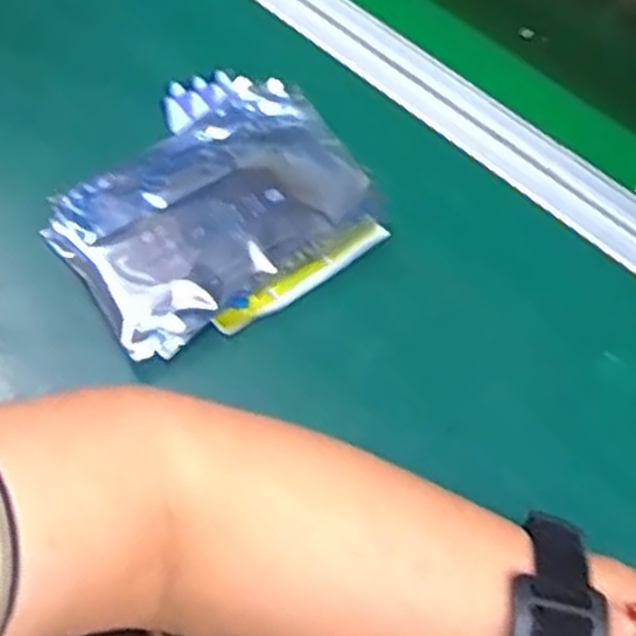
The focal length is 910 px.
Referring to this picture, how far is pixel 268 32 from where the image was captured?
53.6 centimetres

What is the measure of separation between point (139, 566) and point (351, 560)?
0.08 metres

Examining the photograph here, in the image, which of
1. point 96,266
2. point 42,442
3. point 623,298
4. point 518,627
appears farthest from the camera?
point 623,298

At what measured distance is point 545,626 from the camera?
34.4 cm

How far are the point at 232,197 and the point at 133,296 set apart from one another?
7.6 cm

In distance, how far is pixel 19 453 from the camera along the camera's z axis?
1.005 ft

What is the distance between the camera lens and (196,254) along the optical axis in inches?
17.53

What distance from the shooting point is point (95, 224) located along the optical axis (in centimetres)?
44.8

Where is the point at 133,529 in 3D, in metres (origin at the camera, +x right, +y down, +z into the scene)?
(-0.064, 0.073, 0.318)

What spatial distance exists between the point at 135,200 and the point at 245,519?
0.19 meters

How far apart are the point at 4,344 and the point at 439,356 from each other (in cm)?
24.4

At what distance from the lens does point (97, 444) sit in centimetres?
32.4

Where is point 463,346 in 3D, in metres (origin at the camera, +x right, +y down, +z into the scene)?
(0.081, 0.015, 0.532)

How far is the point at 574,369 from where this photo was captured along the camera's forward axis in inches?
20.50

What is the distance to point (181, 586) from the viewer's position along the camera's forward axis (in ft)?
1.12

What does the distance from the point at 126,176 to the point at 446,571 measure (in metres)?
0.25

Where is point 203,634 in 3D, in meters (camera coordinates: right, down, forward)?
(-0.045, 0.119, 0.357)

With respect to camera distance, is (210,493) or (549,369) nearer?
(210,493)

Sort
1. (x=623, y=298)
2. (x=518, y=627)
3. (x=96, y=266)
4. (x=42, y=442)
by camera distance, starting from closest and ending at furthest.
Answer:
1. (x=42, y=442)
2. (x=518, y=627)
3. (x=96, y=266)
4. (x=623, y=298)

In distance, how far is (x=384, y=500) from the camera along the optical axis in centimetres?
34.6

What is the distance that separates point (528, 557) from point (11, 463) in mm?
191

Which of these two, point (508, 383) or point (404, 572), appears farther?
point (508, 383)

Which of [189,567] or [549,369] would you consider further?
[549,369]
